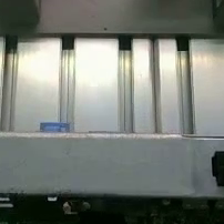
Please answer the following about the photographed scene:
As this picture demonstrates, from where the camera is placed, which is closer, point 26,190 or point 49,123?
point 26,190

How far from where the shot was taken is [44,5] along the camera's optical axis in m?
0.30

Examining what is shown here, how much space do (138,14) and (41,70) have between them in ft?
0.25

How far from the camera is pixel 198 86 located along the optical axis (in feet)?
0.98

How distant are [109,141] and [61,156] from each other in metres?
0.01

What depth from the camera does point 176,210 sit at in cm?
25.9

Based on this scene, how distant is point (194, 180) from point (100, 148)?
1.01 inches

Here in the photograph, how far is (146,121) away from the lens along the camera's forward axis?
291 millimetres

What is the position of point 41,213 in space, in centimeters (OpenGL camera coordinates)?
(-4.2, -5.9, -25.7)

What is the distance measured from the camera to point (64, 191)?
11.3 centimetres

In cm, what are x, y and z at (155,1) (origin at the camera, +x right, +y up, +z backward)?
(3.0, 7.7, -30.5)

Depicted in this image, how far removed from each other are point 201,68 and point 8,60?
133mm

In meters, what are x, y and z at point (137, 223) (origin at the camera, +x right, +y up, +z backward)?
(0.014, -0.064, -0.257)

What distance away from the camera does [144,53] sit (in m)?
0.30

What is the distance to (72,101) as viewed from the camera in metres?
0.29

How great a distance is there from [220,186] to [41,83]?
7.73 inches

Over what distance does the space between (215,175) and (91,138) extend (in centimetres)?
3.4

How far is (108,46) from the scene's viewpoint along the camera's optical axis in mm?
301

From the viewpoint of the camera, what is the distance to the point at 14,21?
293 millimetres
